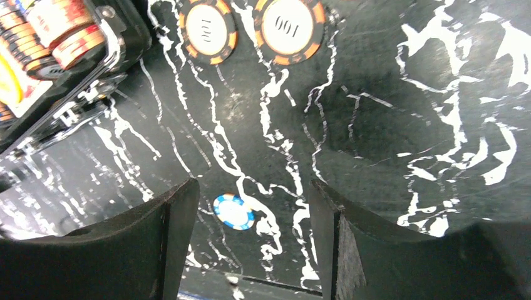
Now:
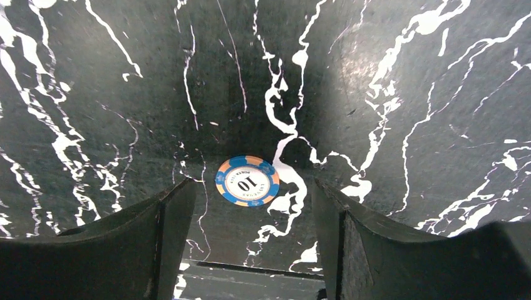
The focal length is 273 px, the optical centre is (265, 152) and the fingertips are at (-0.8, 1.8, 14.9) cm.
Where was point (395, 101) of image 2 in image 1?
[287, 142]
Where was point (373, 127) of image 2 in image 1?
[285, 163]
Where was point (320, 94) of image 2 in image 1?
[241, 148]
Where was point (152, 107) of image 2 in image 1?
[170, 171]
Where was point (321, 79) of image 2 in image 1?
[236, 139]
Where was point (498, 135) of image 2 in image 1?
[387, 151]
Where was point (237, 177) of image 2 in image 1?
[225, 209]
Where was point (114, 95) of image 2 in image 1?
[154, 168]
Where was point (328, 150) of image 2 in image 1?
[267, 183]
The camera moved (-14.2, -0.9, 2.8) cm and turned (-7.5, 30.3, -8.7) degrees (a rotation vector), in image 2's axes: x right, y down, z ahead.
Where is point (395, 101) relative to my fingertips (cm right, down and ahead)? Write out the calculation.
Match in image 1: (287, 142)
Lens distortion: small
Without the rotation = (287, 142) rotated by (7.5, -30.3, 8.7) degrees = (138, 94)
Shift in x = 138 - 395 = -257 px
Pixels from centre = 138 - 265 = -127 px
Depth = (focal length * move right - pixels from centre * move ahead) / shift = (273 * (-14.2) - (-127) * 2.8) / (-257) = (-3876.6 - (-355.6)) / (-257) = -3521 / (-257) = 13.7 cm
Right of the camera = (x - centre x) * depth / focal length = (395 - 265) * 13.7 / 273 = 6.5 cm
Down from the camera = (y - centre y) * depth / focal length = (101 - 152) * 13.7 / 273 = -2.6 cm
From the fingertips = (right, down, depth) - fingertips = (6.5, -2.6, 13.7) - (-0.8, 1.8, 14.9) = (7.3, -4.4, -1.2) cm
Between the fingers? no
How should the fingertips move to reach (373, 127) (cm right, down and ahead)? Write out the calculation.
Match in image 1: (285, 163)
Lens distortion: small
Without the rotation = (285, 163) rotated by (7.5, -30.3, 8.7) degrees = (132, 117)
Shift in x = 132 - 373 = -241 px
Pixels from centre = 132 - 265 = -133 px
Depth = (focal length * move right - pixels from centre * move ahead) / shift = (273 * (-14.2) - (-133) * 2.8) / (-241) = (-3876.6 - (-372.4)) / (-241) = -3504.2 / (-241) = 14.5 cm
Right of the camera = (x - centre x) * depth / focal length = (373 - 265) * 14.5 / 273 = 5.7 cm
Down from the camera = (y - centre y) * depth / focal length = (127 - 152) * 14.5 / 273 = -1.3 cm
From the fingertips = (right, down, depth) - fingertips = (5.7, -1.3, 14.5) - (-0.8, 1.8, 14.9) = (6.5, -3.1, -0.4) cm
Between the fingers? no
